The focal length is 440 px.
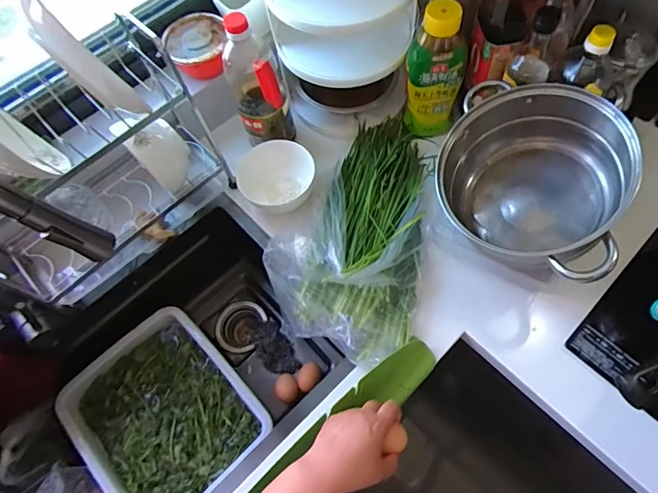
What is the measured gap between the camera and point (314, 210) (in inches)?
28.42

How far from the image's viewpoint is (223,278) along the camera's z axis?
0.92 m

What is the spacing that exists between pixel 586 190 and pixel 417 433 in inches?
71.45

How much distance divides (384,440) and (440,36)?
1.837 ft

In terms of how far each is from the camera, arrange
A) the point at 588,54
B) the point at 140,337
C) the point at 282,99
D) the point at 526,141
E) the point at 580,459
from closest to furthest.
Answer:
the point at 588,54, the point at 526,141, the point at 282,99, the point at 140,337, the point at 580,459

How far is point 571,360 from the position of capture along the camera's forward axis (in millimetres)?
631

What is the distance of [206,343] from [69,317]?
22.4 cm

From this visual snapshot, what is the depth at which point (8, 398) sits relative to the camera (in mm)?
714

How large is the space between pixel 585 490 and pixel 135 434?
3.740 ft

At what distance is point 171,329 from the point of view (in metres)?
0.81

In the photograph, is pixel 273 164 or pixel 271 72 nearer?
pixel 271 72

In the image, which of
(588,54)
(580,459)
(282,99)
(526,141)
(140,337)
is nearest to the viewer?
(588,54)

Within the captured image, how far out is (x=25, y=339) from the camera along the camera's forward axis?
62.1 cm

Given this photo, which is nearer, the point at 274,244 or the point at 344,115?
the point at 274,244

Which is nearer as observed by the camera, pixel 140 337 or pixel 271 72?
pixel 271 72

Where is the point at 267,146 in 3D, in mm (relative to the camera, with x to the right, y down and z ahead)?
(-102, -170, 744)

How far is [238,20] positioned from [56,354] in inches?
23.04

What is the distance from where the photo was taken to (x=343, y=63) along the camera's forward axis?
833 millimetres

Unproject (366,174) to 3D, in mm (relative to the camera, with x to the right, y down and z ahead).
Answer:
(65, -123, 739)

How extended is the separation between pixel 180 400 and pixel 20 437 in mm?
254

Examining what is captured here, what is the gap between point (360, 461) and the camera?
478 millimetres

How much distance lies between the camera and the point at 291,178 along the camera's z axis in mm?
767

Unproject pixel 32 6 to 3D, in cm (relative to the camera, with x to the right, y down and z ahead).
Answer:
(-30.5, -24.8, 47.2)
